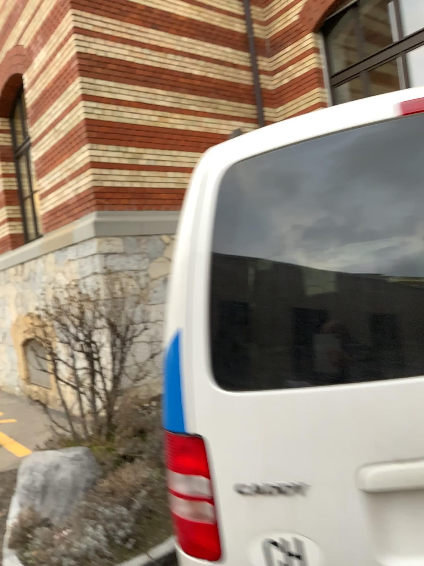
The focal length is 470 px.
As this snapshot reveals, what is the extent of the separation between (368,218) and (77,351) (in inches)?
119

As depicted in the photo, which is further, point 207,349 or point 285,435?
point 207,349

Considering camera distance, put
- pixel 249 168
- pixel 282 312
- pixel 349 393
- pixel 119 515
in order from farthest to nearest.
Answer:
pixel 119 515 → pixel 249 168 → pixel 282 312 → pixel 349 393

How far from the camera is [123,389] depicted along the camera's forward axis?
4.16 meters

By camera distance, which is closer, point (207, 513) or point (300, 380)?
point (300, 380)

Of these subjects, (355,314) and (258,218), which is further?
(258,218)

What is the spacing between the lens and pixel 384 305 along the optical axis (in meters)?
1.01

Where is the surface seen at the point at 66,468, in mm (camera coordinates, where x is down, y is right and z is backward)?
(1259, -951, -3115)

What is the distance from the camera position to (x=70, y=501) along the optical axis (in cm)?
291

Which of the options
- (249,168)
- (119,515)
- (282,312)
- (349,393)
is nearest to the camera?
(349,393)

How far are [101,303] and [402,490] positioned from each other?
3003 mm

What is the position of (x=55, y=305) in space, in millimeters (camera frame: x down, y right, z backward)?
(216, -1193, -3629)

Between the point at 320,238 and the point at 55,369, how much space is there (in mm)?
3151

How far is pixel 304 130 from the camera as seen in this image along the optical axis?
3.85ft

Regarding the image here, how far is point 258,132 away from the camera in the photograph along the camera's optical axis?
122 cm

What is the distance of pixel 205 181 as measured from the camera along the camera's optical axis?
1239mm

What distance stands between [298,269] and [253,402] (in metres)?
0.32

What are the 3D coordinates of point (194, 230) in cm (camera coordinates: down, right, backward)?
(-12, -4, -122)

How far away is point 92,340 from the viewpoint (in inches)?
145

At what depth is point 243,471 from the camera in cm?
108

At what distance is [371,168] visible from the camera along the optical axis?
1.10m

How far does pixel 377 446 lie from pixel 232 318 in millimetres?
416

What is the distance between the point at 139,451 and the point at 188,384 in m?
2.80
